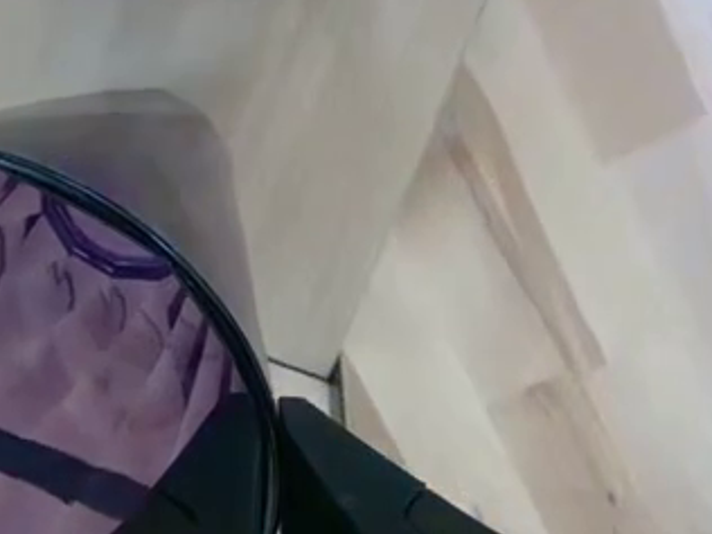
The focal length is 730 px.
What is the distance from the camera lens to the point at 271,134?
279mm

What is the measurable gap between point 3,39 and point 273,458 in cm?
24.0

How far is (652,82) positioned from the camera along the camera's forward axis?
328 millimetres

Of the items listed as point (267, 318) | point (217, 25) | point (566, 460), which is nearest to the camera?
point (217, 25)

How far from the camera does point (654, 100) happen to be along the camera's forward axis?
33.0 centimetres

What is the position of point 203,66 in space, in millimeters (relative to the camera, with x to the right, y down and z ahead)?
(-57, -75, 272)

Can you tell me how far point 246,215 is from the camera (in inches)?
11.20

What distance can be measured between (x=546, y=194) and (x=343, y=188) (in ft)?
0.323

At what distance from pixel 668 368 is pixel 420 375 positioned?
0.353 ft

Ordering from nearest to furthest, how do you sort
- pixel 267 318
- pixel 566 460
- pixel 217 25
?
pixel 217 25, pixel 267 318, pixel 566 460

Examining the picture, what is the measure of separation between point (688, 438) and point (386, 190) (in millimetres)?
190

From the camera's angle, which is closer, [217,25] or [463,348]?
[217,25]

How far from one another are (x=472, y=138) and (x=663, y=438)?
0.537 feet

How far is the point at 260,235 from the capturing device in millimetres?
286

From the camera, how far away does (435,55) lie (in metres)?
0.278

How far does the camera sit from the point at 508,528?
36.8 centimetres

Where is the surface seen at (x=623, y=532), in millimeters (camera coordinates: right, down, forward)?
(124, 127, 371)

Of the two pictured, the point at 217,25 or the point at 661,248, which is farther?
the point at 661,248

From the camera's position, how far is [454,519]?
2.85 inches

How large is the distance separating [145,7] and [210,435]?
0.223m

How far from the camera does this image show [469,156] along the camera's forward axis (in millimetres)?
330

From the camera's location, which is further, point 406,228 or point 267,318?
point 406,228

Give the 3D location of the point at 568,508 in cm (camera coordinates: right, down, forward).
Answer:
(9.9, 11.5, 36.7)
